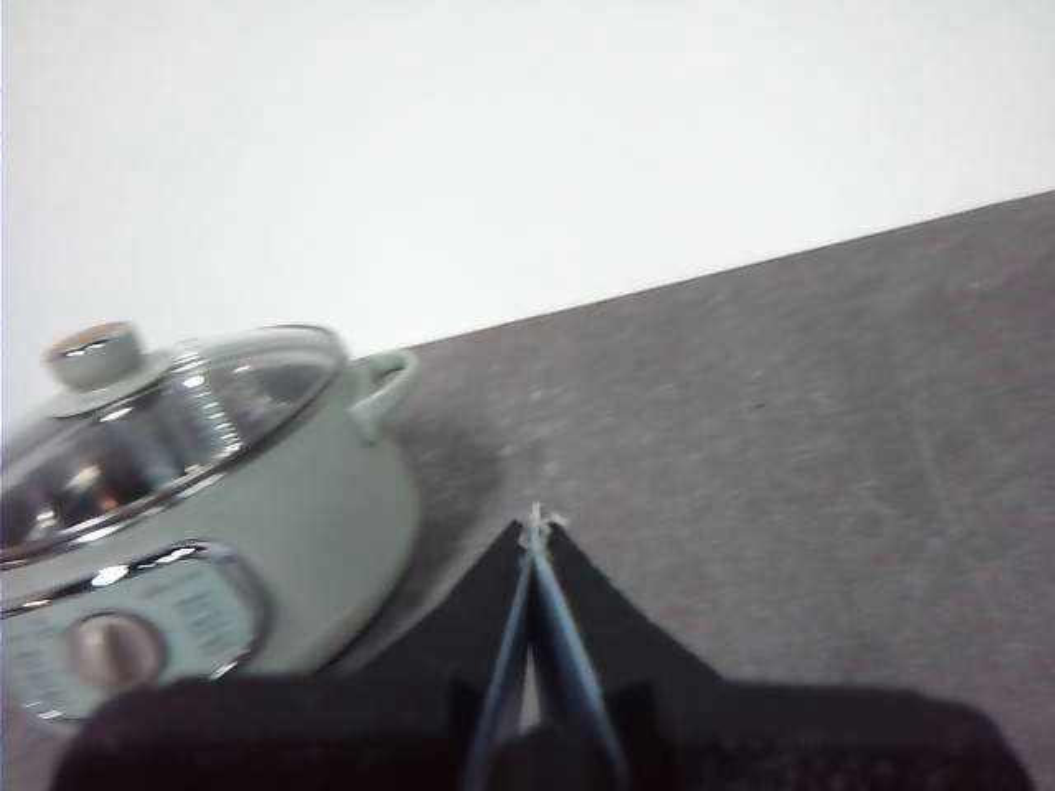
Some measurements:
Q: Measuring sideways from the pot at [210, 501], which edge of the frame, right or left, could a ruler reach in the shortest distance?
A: left
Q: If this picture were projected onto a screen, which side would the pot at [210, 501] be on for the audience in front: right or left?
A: left
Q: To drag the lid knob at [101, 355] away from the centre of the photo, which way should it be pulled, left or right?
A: left
